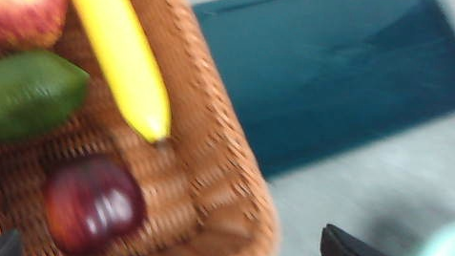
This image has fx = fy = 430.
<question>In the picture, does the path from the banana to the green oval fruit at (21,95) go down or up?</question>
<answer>down</answer>
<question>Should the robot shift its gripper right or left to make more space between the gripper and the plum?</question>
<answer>right</answer>
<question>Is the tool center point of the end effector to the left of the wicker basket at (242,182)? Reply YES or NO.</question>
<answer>YES</answer>
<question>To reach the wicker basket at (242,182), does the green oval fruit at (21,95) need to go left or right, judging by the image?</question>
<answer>right</answer>
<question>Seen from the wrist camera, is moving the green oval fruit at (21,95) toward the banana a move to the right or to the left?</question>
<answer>right</answer>
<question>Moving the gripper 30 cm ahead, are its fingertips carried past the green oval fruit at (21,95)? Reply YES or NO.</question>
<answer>YES</answer>
